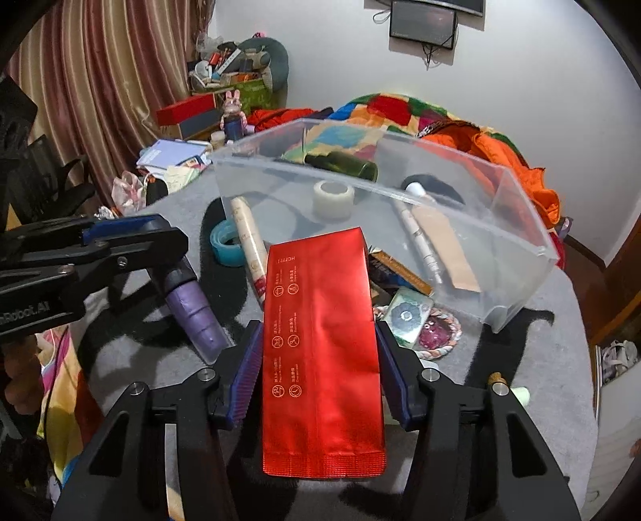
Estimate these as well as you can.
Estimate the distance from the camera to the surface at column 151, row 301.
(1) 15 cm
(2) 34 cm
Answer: (1)
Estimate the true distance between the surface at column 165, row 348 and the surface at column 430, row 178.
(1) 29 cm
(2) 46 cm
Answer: (1)
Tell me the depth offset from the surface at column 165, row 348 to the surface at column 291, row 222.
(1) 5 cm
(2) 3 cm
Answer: (1)
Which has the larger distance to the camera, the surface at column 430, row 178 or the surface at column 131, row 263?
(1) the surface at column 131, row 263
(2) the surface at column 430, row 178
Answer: (2)
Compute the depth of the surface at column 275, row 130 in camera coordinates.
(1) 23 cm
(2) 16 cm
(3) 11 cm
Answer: (1)
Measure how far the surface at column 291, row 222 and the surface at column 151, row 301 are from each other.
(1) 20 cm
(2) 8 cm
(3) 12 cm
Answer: (3)
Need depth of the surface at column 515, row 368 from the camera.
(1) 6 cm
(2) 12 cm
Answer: (2)
